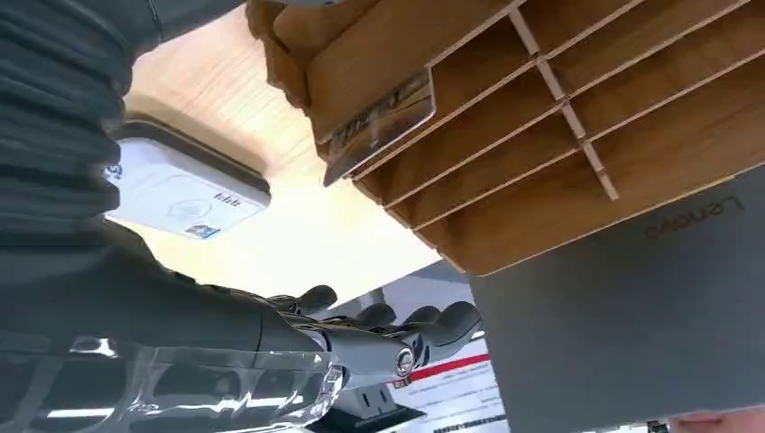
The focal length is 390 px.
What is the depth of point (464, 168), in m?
0.231
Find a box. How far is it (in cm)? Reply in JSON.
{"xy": [541, 135], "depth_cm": 21.0}
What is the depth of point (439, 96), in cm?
18.7
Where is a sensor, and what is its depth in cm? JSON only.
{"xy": [180, 189], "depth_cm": 28.2}
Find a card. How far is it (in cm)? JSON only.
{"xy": [379, 126], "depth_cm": 16.2}
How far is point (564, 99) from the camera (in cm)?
17.6
